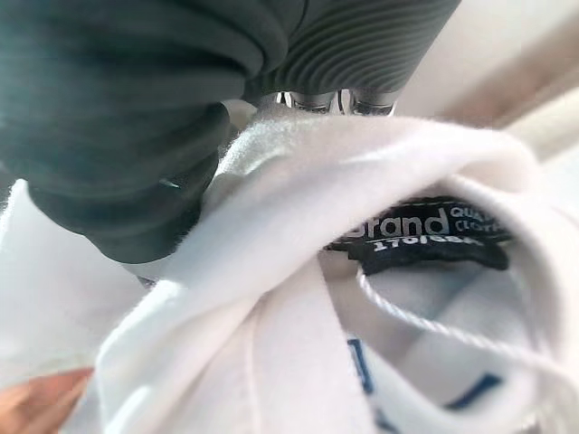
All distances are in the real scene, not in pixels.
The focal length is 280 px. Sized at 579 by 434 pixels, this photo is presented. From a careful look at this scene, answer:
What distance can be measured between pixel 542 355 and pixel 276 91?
0.10 meters

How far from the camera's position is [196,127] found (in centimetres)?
6.2

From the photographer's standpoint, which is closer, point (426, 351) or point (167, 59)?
point (167, 59)

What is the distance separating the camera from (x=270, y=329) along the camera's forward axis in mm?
64

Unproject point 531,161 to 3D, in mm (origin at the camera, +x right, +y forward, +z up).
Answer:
(70, 78, 19)

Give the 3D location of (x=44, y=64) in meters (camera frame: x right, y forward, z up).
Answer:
(-0.033, 0.040, 0.024)

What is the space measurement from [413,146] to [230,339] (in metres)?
0.06

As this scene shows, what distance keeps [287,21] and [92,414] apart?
9.9cm

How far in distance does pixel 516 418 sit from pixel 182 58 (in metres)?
0.10

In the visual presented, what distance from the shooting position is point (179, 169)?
64 millimetres

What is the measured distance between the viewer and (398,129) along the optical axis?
69 millimetres

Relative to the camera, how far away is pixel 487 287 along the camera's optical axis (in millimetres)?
77

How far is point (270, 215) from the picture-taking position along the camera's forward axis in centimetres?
6.1

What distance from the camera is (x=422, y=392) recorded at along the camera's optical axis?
69 mm

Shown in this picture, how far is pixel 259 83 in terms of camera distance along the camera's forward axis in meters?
0.08

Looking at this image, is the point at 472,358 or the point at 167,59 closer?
the point at 167,59

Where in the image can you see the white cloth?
[298, 270]
